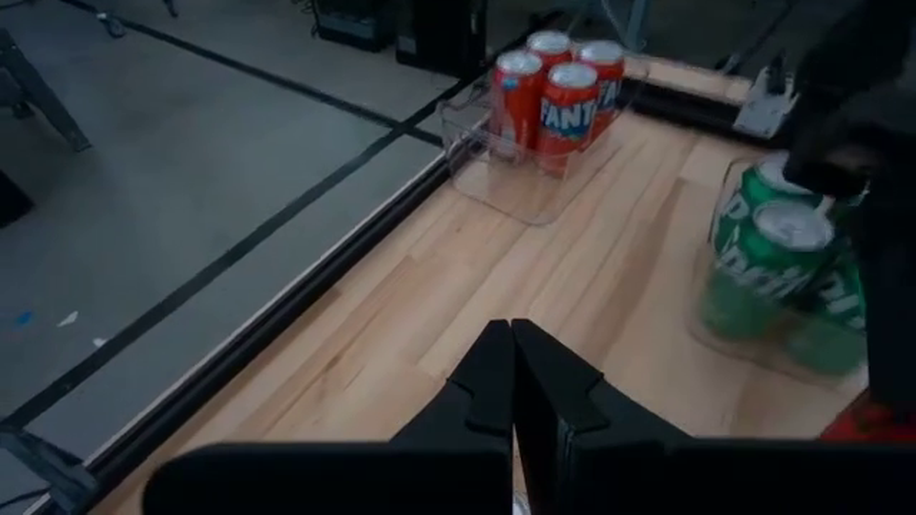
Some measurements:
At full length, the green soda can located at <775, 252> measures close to 13.3 centimeters.
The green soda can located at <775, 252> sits 35.3 centimeters from the camera.
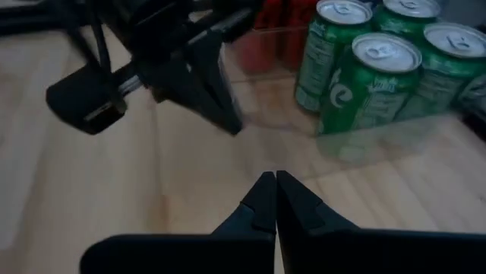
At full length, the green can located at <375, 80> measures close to 9.9 centimeters.
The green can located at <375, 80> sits 21.2 centimeters from the camera.
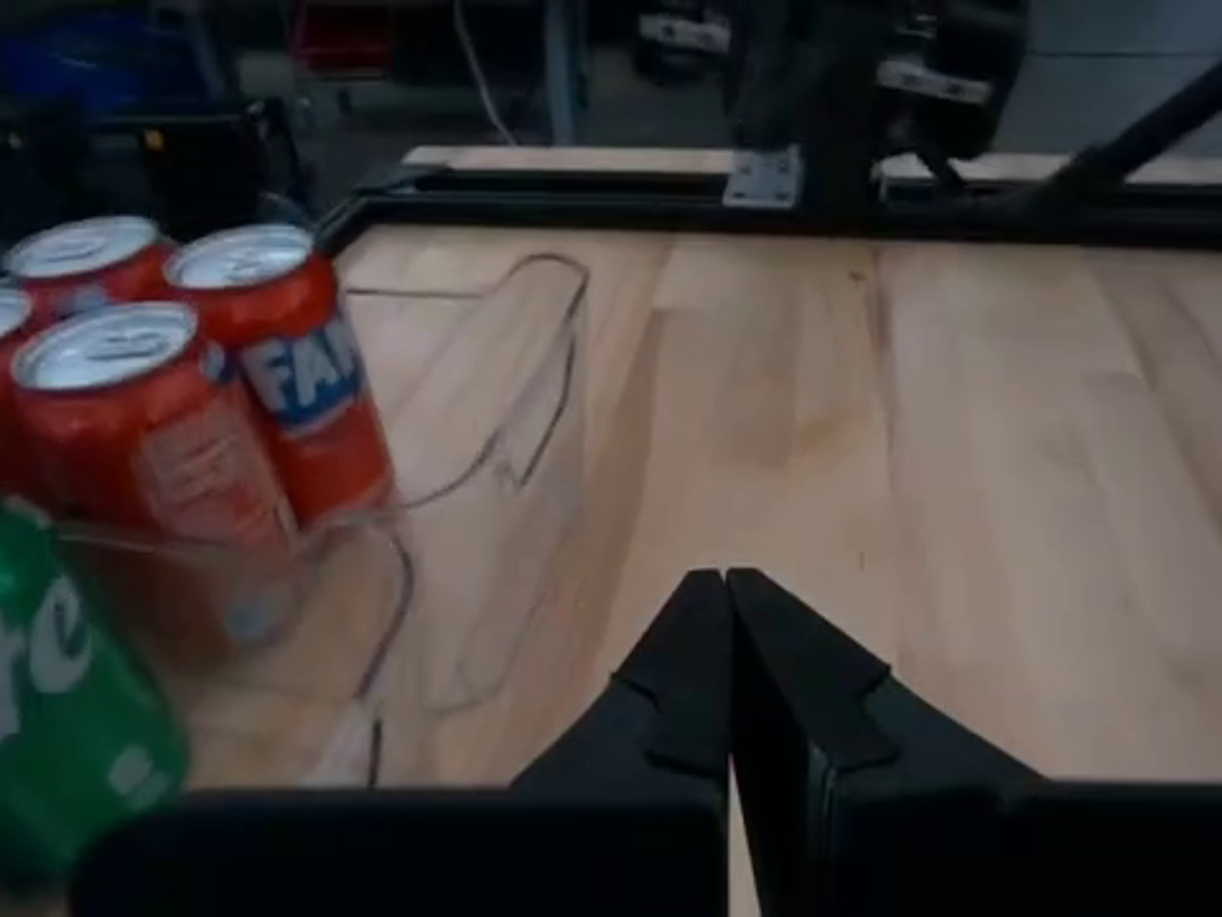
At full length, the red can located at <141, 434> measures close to 12.9 centimeters.
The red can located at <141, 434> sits 25.4 centimeters from the camera.
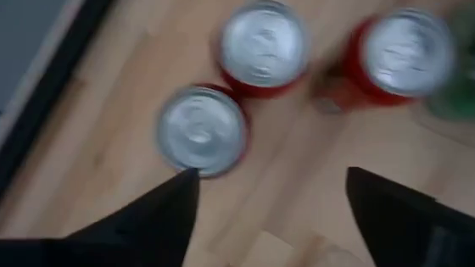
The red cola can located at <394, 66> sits 16.2 centimeters from the camera.
